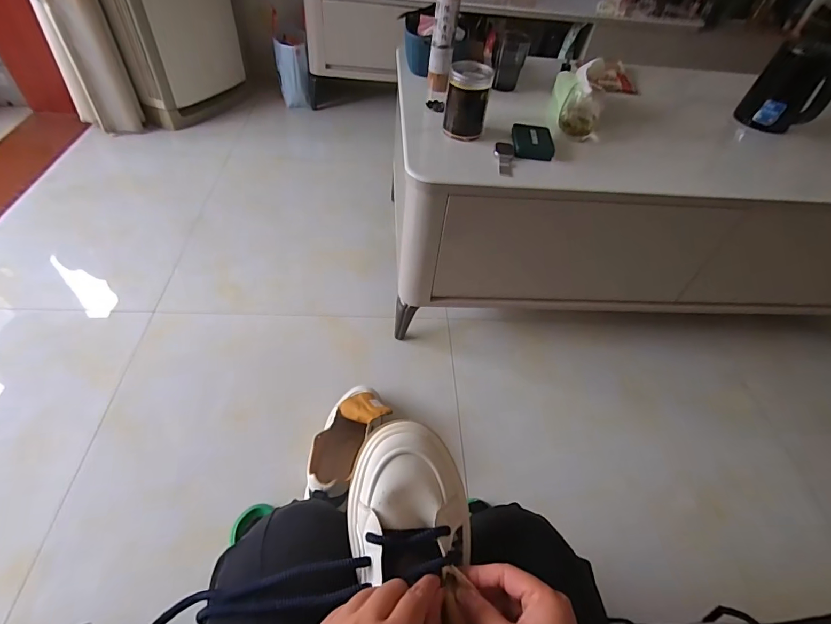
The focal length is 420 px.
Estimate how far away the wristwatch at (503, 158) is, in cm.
80.6
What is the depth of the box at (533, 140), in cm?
84.9
